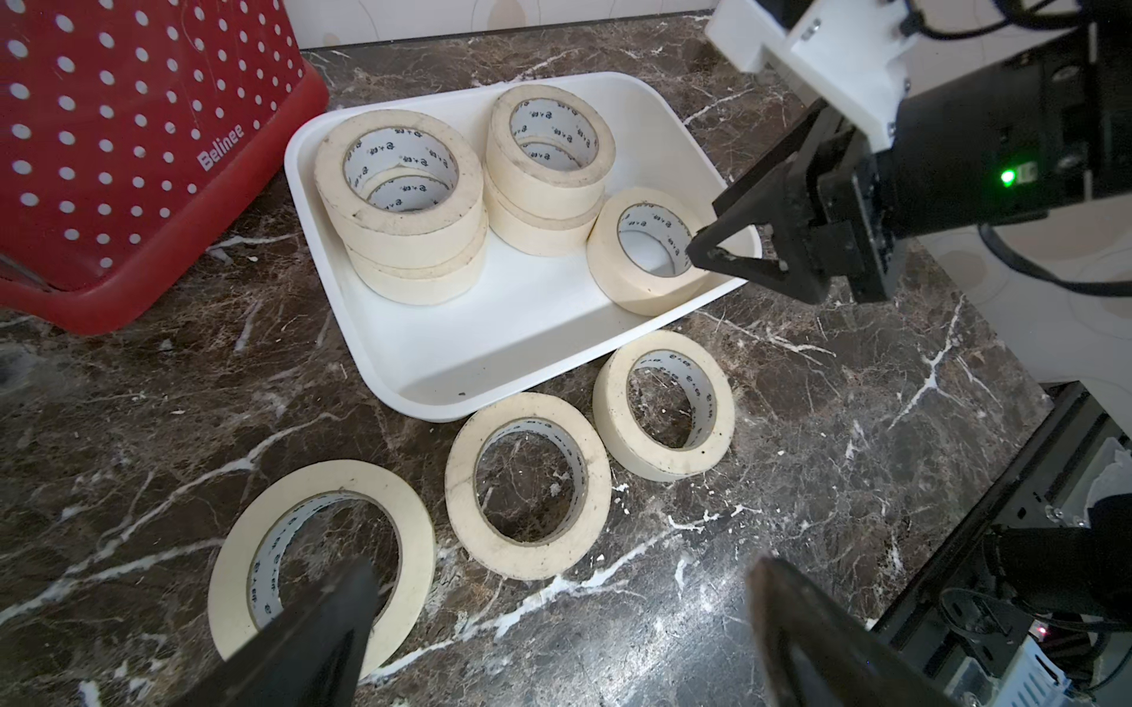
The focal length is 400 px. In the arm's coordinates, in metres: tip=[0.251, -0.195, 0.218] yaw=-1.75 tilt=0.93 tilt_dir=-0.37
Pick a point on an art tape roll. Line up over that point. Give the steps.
Art tape roll: at (536, 413)
Spot straight below the gripper: (495, 559)
Gap right in the image ~ 0.023 m
Gap up in the image ~ 0.091 m
Image right, in the arm's axes = (cos(yaw), sin(yaw)) = (cos(-1.75), sin(-1.75)) = (-0.178, -0.984)
Image up, in the arm's axes = (-sin(yaw), cos(yaw)) = (0.984, -0.178)
Move = gap right * image right + gap up * image up = 0.023 * (-0.178, -0.984) + 0.091 * (0.984, -0.178) = (0.085, -0.039) m
Goal = tip + move = (0.251, -0.195) + (0.085, -0.039) = (0.336, -0.234) m
Distance to move = sqrt(0.085**2 + (-0.039)**2) = 0.094 m
Already lined up (within 0.02 m)? 0.094 >= 0.02, so no
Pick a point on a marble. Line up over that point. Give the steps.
Marble: at (159, 418)
Spot straight below the gripper: (495, 559)
Gap right in the image ~ -0.227 m
Gap up in the image ~ 0.081 m
Image right, in the arm's axes = (cos(yaw), sin(yaw)) = (cos(-1.75), sin(-1.75)) = (-0.178, -0.984)
Image up, in the arm's axes = (-sin(yaw), cos(yaw)) = (0.984, -0.178)
Move = gap right * image right + gap up * image up = -0.227 * (-0.178, -0.984) + 0.081 * (0.984, -0.178) = (0.120, 0.209) m
Goal = tip + move = (0.251, -0.195) + (0.120, 0.209) = (0.371, 0.014) m
Distance to move = sqrt(0.120**2 + 0.209**2) = 0.241 m
Already lined up (within 0.02 m)? 0.241 >= 0.02, so no
